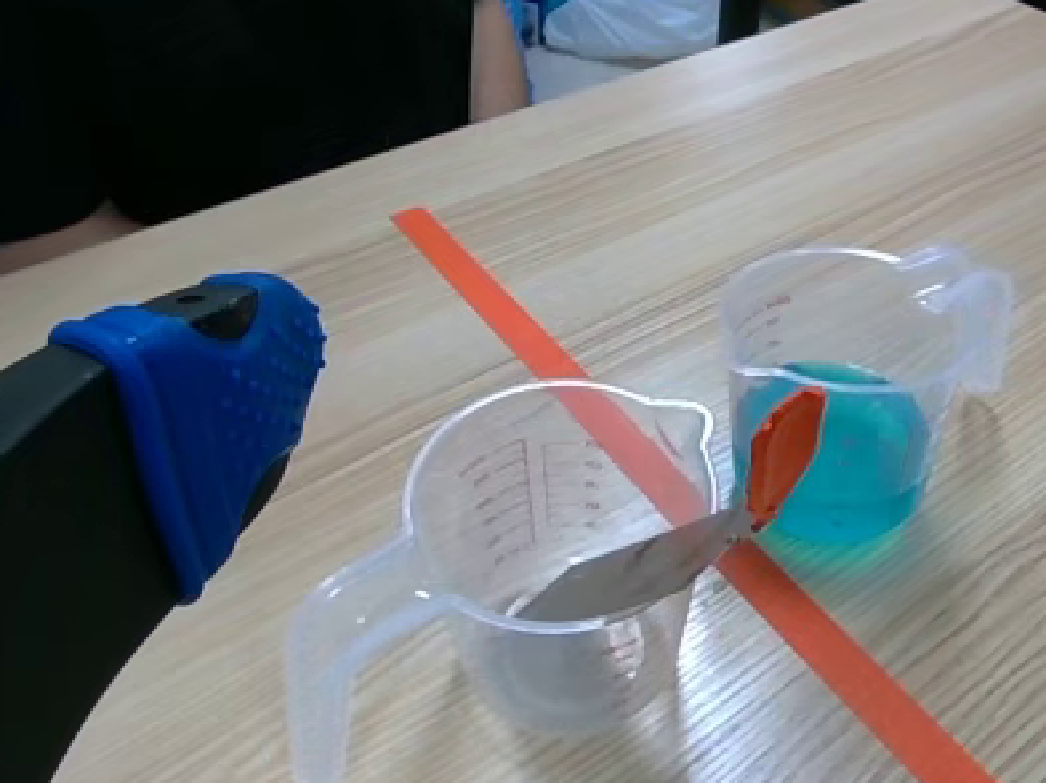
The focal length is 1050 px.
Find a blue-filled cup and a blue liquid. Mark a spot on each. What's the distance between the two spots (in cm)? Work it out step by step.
Blue-filled cup: pixel (884, 331), depth ≈ 42.3 cm
Blue liquid: pixel (861, 491), depth ≈ 37.7 cm
Gap across the image ≈ 5.8 cm
Depth gap = 42.3 − 37.7 = 4.6 cm
Total distance = √(gap across the image² + depth gap²) = √(5.8² + 4.6²) = 7.4 cm
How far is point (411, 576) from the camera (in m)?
0.299
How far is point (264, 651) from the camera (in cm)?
36.4
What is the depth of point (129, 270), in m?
0.532
